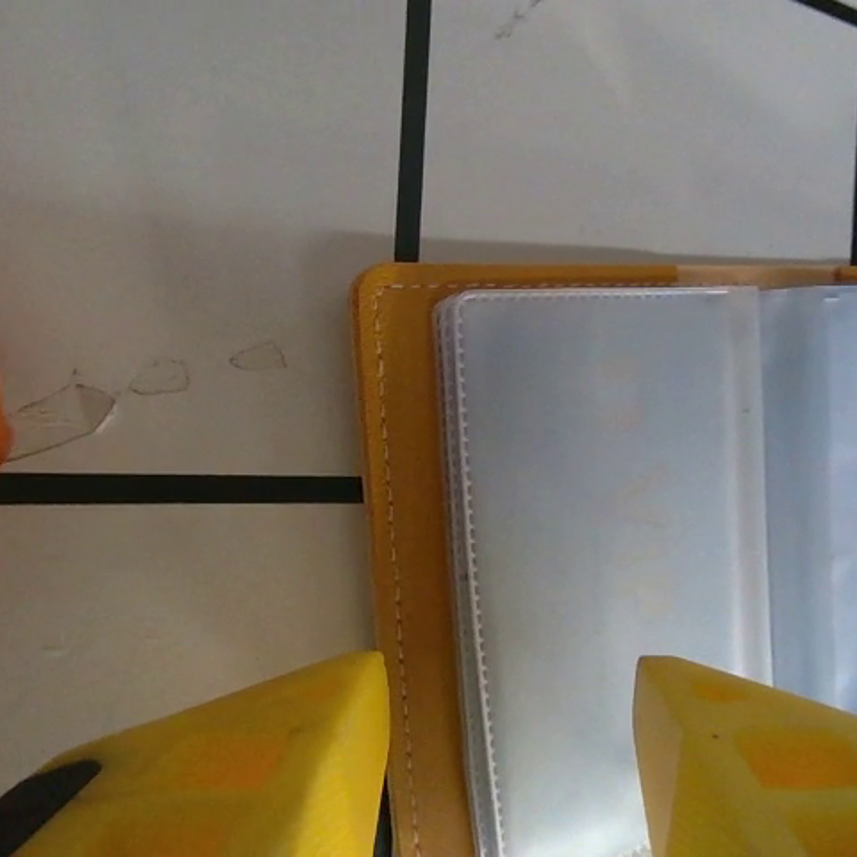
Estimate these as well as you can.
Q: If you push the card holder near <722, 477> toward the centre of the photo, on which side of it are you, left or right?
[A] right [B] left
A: [A]
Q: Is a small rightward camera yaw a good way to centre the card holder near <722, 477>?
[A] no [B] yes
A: [B]
